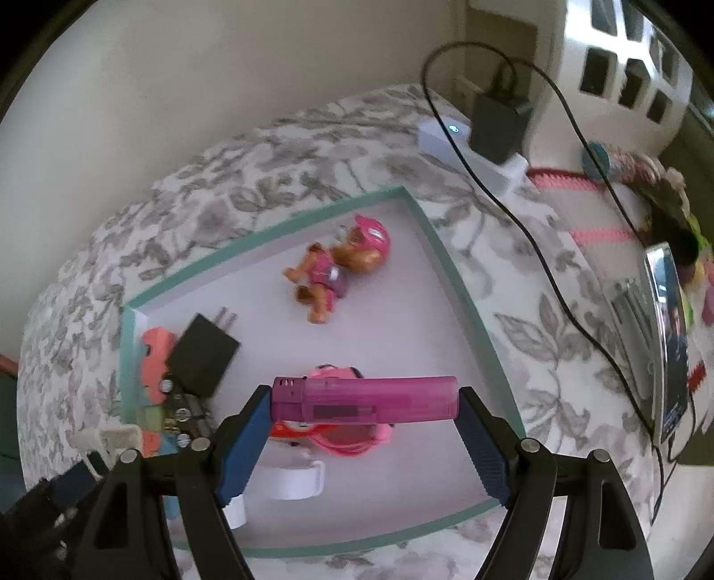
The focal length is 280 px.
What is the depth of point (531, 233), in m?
0.204
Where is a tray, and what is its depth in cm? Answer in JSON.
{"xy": [464, 286], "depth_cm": 16.3}
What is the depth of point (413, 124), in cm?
28.3
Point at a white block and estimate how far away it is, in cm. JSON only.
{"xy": [295, 480], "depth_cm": 12.6}
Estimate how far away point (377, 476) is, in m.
0.153
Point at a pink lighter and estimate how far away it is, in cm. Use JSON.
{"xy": [366, 398], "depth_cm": 10.7}
